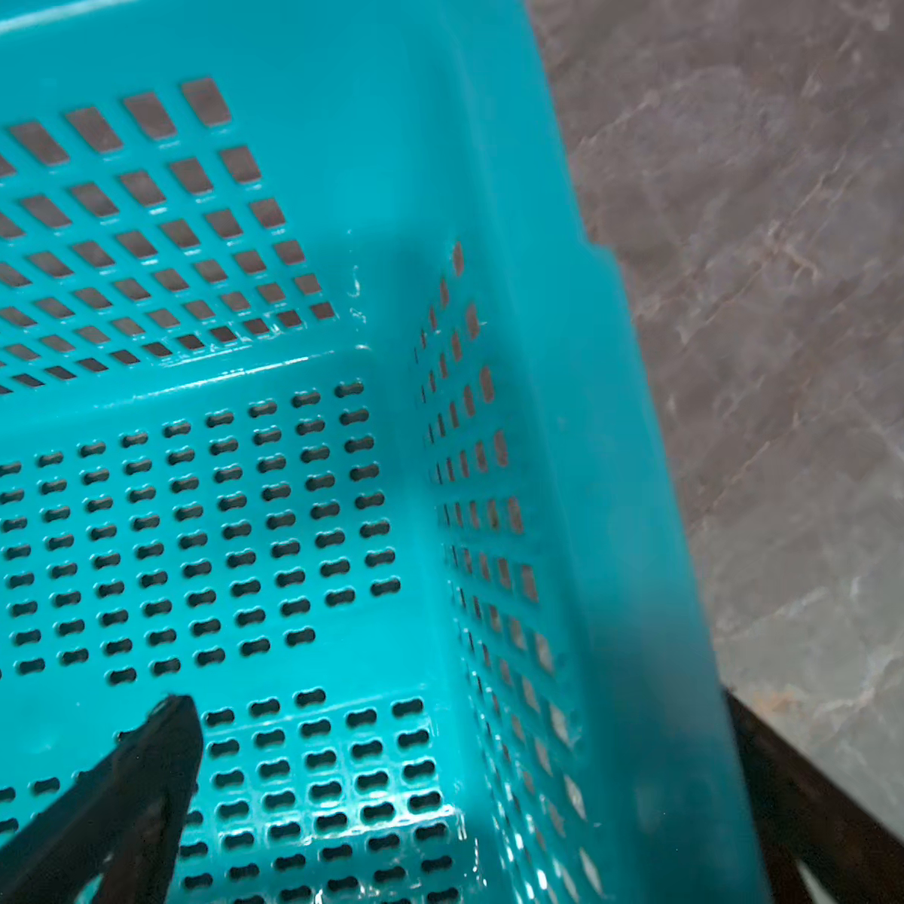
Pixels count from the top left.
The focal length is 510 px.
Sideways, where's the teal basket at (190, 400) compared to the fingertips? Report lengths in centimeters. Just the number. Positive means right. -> -8.7
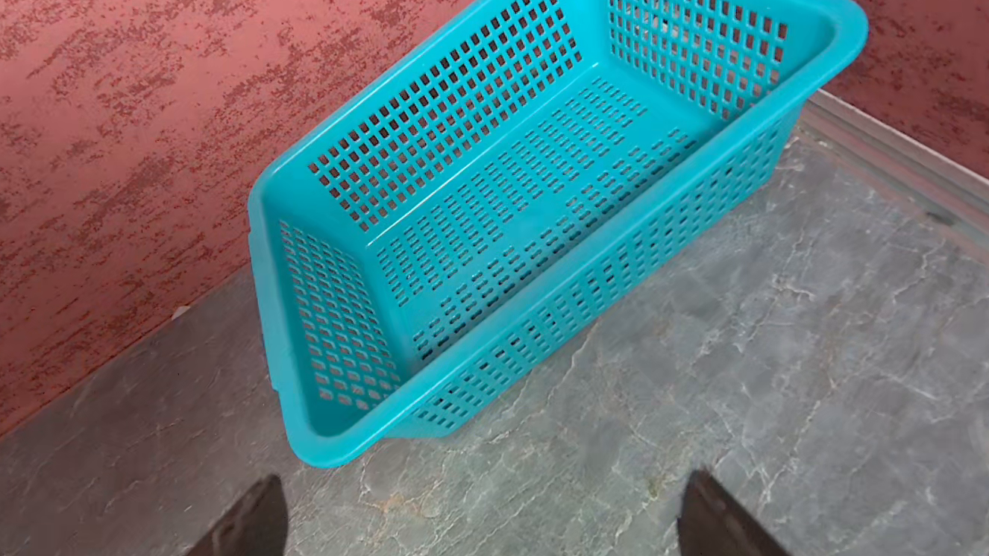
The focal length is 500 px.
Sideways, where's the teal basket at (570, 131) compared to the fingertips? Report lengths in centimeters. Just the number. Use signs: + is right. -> 8.0
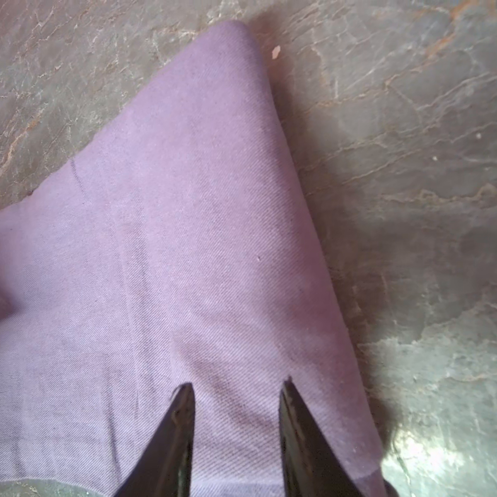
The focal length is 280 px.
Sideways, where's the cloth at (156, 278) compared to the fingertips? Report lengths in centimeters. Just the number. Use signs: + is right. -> -4.9
